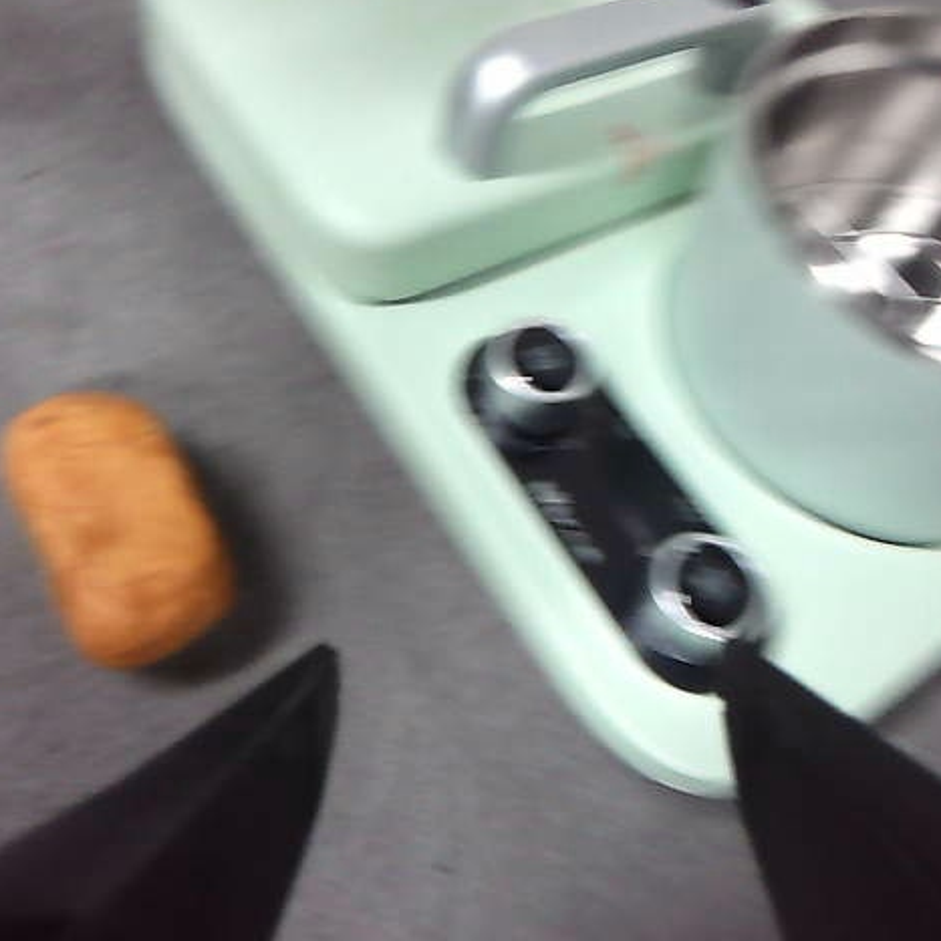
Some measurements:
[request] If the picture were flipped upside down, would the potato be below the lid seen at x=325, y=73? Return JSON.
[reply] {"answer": "no"}
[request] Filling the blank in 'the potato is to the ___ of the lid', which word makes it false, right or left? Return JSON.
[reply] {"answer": "right"}
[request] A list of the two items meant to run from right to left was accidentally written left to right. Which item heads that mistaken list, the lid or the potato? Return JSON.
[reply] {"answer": "the potato"}
